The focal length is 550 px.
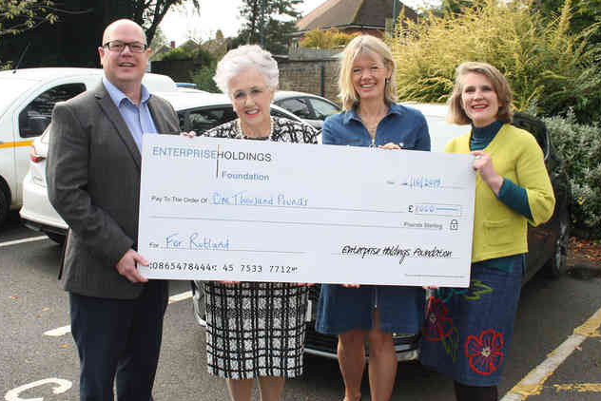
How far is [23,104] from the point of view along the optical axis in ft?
22.6

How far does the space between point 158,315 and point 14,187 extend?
5.44m

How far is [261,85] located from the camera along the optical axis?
97.4 inches

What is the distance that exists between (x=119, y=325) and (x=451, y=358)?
5.02ft

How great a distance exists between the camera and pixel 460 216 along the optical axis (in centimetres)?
255

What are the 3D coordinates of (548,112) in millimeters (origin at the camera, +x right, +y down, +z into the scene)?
(3843, -1365, 8621)

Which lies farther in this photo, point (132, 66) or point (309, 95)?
point (309, 95)

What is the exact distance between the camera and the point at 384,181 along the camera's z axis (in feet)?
8.20

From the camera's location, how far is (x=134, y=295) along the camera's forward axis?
89.7 inches

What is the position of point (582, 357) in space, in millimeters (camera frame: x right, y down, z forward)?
(2083, 1163, 4113)

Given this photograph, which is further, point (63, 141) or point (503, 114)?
point (503, 114)

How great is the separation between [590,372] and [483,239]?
6.69ft

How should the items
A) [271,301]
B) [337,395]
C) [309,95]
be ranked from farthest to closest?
[309,95], [337,395], [271,301]

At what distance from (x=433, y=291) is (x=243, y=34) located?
38961 mm

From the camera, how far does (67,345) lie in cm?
405

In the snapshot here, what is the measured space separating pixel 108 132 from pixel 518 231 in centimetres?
184

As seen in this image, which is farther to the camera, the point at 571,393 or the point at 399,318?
the point at 571,393

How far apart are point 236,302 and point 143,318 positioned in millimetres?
419

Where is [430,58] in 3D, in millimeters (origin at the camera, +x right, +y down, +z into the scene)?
(2171, -2379, 9265)

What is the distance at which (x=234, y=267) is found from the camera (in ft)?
7.83

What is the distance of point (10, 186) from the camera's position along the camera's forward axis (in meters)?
6.95

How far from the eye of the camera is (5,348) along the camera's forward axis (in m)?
3.95

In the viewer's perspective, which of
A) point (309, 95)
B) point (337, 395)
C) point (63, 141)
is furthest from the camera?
point (309, 95)
